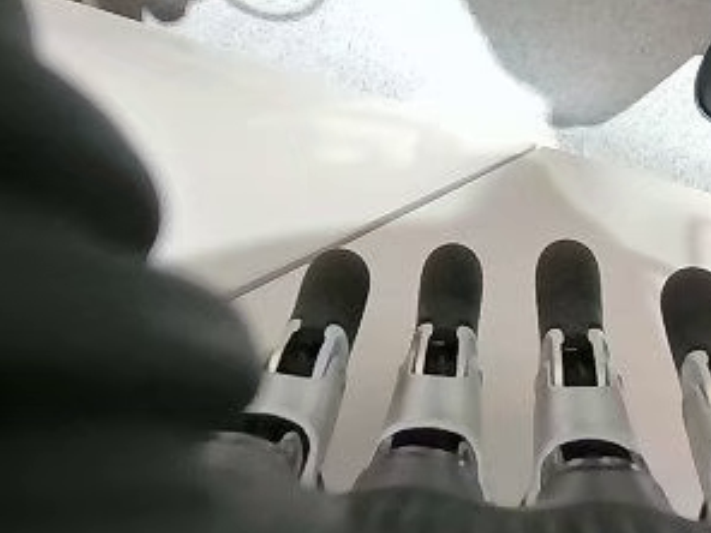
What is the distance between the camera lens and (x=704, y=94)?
0.463 meters

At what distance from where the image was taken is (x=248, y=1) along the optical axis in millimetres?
575

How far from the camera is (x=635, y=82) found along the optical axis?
1.604ft

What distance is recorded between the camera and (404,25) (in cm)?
53.9

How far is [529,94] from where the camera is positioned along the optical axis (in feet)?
1.703

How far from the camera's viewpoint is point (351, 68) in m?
0.560

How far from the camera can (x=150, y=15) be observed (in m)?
0.608

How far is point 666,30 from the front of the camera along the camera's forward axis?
47.2cm
